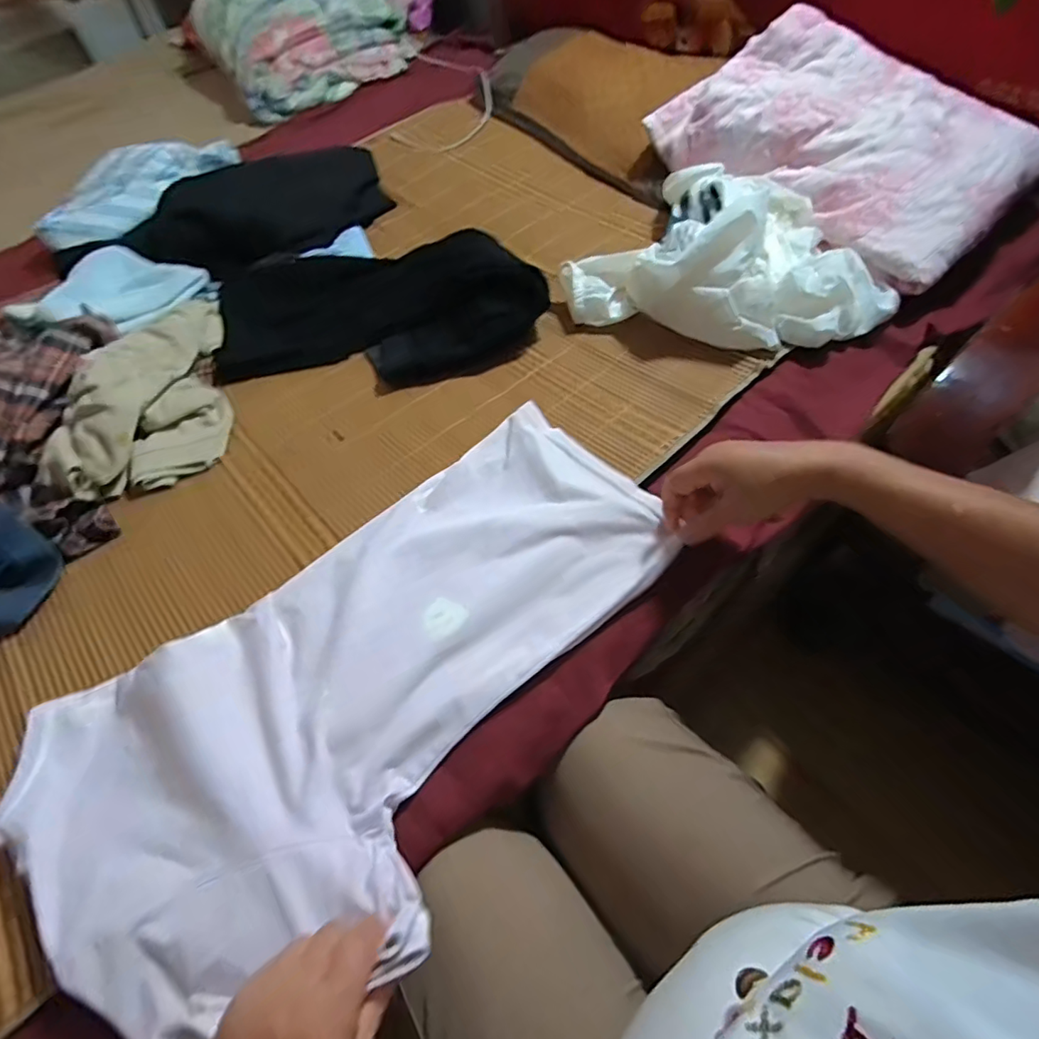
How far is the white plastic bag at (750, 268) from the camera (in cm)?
69.1
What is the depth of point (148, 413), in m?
0.643
